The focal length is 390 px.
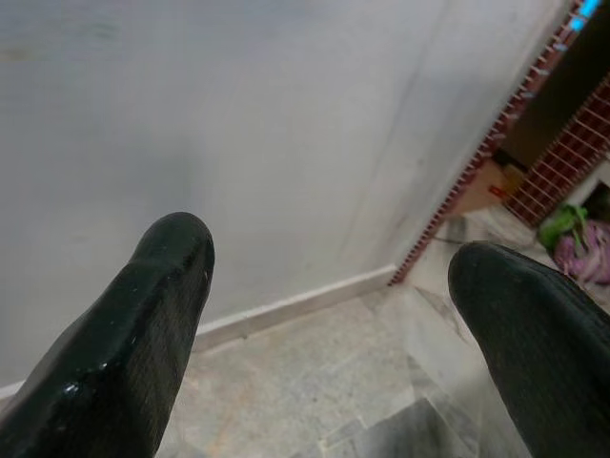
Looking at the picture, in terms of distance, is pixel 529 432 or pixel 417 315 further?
pixel 417 315

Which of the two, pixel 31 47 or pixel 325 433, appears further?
pixel 325 433

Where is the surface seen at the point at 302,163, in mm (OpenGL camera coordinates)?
(-9, 109, -639)

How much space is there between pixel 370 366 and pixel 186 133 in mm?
732

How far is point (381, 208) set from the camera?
876 mm

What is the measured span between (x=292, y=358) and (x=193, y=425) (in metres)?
0.257

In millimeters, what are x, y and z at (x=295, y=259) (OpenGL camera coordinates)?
(-27, -63, -836)

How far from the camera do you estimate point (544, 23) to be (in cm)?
71.7

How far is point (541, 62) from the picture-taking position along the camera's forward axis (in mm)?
757

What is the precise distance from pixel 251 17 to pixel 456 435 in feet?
3.119

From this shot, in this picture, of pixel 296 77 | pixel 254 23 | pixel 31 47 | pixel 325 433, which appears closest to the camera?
pixel 31 47

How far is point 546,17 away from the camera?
2.327 feet

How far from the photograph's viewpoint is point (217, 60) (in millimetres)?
442

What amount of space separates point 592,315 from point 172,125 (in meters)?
0.477

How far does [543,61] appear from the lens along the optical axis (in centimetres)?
75.5

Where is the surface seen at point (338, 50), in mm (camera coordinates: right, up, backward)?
(41, 243, -520)

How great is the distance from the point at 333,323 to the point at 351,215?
0.338 meters

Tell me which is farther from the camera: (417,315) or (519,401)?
(417,315)

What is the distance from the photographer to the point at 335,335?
3.275ft

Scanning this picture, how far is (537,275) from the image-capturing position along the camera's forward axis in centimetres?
7.7

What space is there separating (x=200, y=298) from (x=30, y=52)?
1.261 ft

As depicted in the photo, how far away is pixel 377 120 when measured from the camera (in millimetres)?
668

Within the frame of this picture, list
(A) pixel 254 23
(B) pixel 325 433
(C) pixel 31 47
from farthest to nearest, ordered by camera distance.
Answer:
(B) pixel 325 433
(A) pixel 254 23
(C) pixel 31 47
